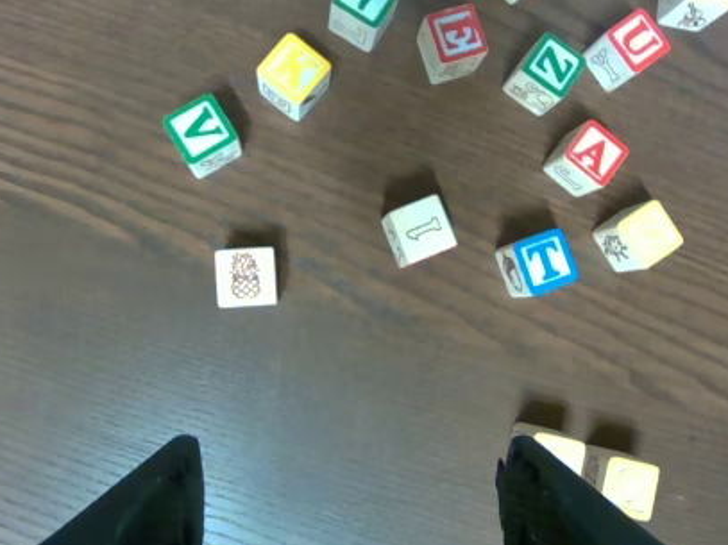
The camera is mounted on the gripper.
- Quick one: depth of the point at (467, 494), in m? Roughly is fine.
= 0.34
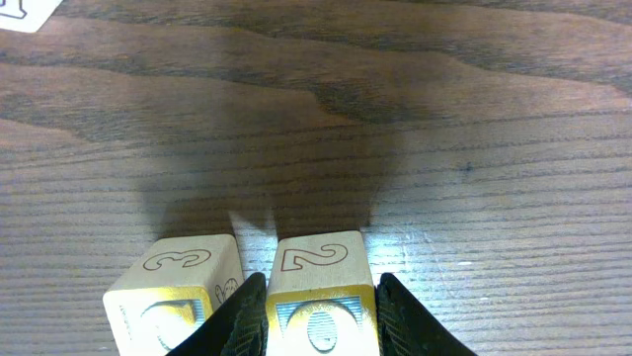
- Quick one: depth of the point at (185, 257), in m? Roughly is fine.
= 0.10
